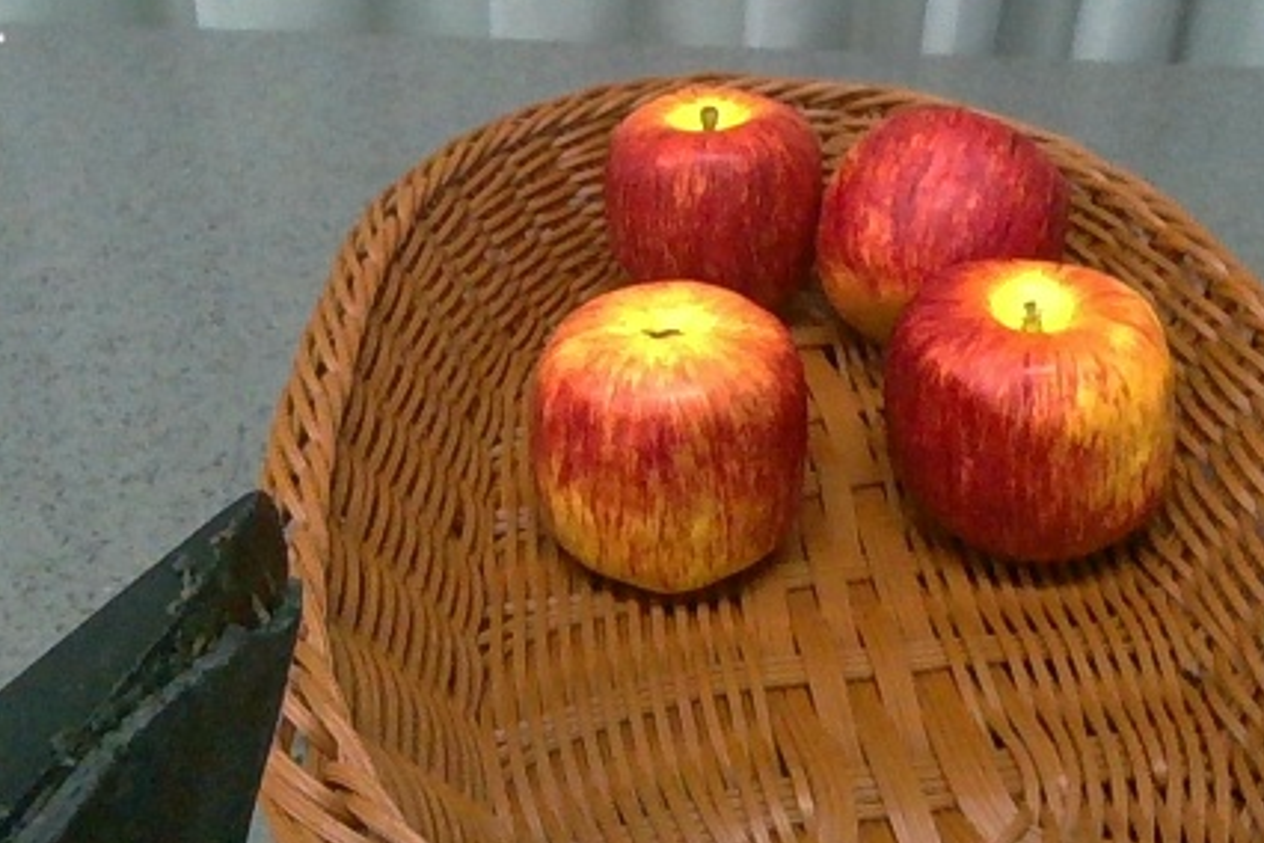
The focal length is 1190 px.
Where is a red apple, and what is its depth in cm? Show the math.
Pixel: (710, 170)
Endpoints: (607, 169), (817, 211)
Span in the image = sqrt((817 - 607)**2 + (211 - 169)**2) = 214 px
Actual span ~ 6.3 cm
Distance = focal length * actual span / span in the image = 1190 * 6.3 / 214 = 35.0 cm
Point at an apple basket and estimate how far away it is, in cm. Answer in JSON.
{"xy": [897, 740], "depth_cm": 24.7}
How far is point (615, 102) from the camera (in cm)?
40.5
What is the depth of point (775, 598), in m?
0.281
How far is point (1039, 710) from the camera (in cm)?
25.4
